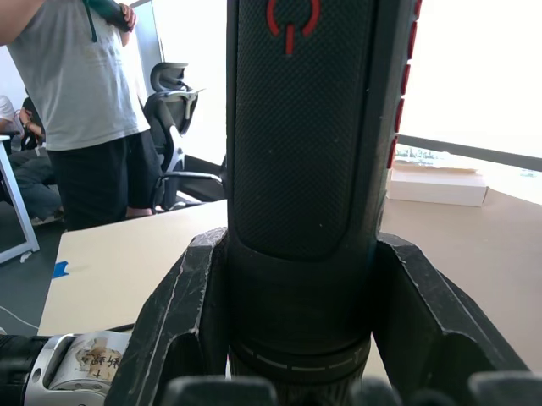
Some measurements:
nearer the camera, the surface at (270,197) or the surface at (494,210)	The surface at (270,197).
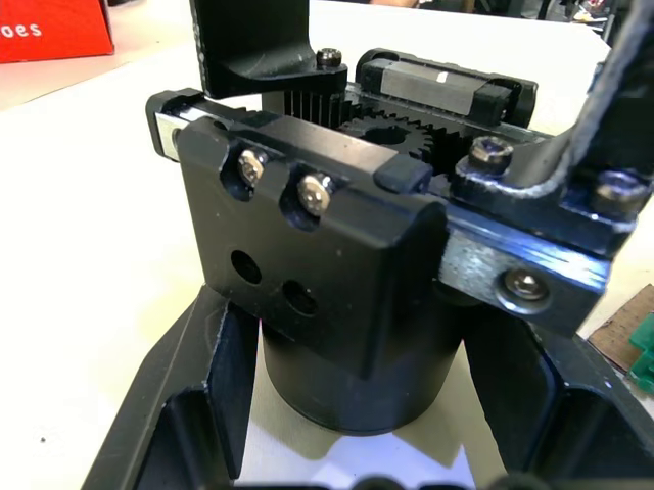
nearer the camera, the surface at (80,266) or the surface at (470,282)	The surface at (470,282).
